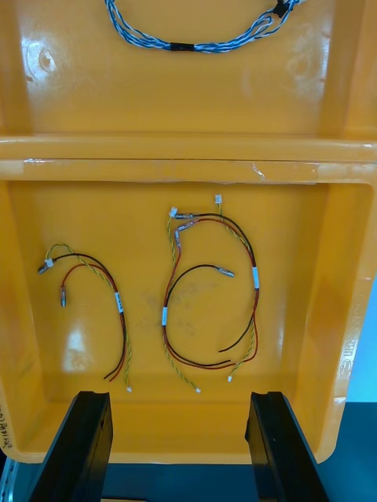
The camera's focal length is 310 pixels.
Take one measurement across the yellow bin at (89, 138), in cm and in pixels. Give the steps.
True size ≈ 38.9 cm
Opposite edges: (188, 53), (188, 462)
Size in the image = 462 - 53 = 409 px
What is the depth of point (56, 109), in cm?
26.5
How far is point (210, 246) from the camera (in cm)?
30.8
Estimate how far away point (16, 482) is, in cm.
59.6
